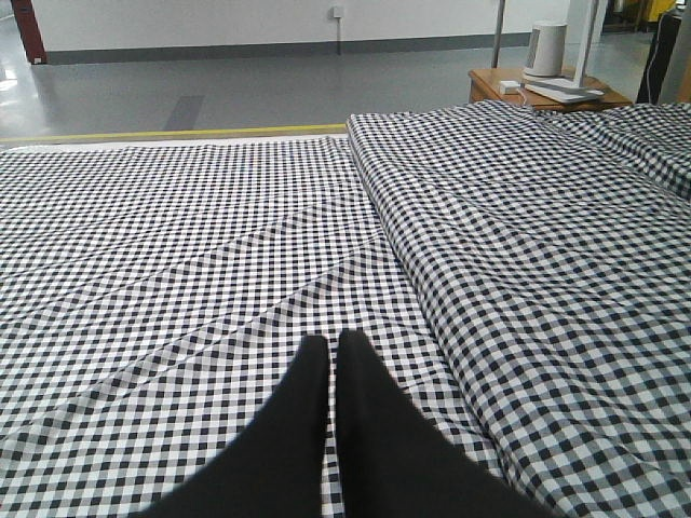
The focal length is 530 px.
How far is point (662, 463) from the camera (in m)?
0.50
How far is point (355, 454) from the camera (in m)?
0.08
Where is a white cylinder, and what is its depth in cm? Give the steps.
Location: (545, 51)
Edges: (529, 46), (563, 51)
Size in the image = √((563 - 529)² + (51 - 46)²) = 34 px
Actual size ≈ 11.7 cm
Distance from the camera = focal length · actual size / size in the image = 530 · 11.7 / 34 = 182.4 cm
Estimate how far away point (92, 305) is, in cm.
86.6
